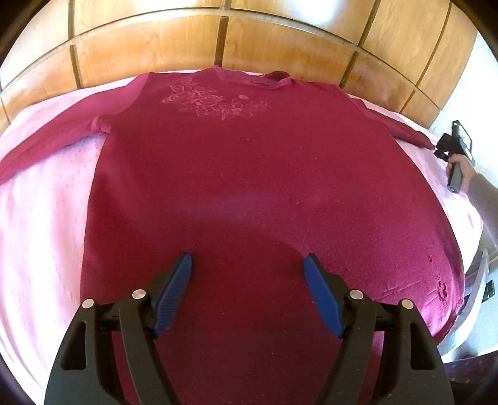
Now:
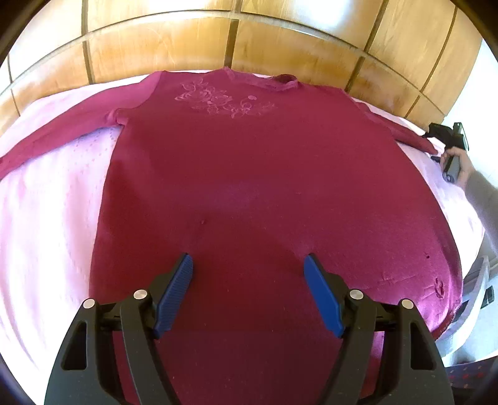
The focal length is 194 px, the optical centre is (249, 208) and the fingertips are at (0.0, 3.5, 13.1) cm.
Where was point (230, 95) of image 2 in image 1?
[220, 94]
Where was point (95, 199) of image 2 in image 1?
[81, 215]
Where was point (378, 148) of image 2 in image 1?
[376, 145]
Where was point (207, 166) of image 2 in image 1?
[195, 174]
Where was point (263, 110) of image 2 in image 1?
[255, 109]
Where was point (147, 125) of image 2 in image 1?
[132, 131]
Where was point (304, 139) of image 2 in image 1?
[300, 139]
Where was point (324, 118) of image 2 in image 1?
[320, 115]
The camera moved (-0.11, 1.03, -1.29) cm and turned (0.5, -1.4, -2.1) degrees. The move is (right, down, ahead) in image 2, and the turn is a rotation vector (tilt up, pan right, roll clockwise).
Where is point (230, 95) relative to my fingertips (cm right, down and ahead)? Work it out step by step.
Same point in image 1: (220, 94)
Lens distortion: too large to triangulate
Estimated depth ≈ 25.0 cm
Right of the camera ≈ -2.7 cm
Down from the camera ≈ -16.8 cm
Offset = (right, down, depth) - fingertips = (-2.7, -16.8, 25.0) - (0.0, 3.5, 13.1) = (-2.7, -20.3, 11.9) cm
Is that point where the fingertips would close? no
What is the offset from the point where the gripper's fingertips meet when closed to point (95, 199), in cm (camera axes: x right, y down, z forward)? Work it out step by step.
Same point in image 1: (81, 215)
Lens distortion: too large to triangulate
Estimated depth ≈ 13.7 cm
Right of the camera ≈ -14.2 cm
Down from the camera ≈ -0.9 cm
Offset = (right, down, depth) - fingertips = (-14.2, -0.9, 13.7) - (0.0, 3.5, 13.1) = (-14.2, -4.4, 0.6) cm
Is that point where the fingertips would close? no
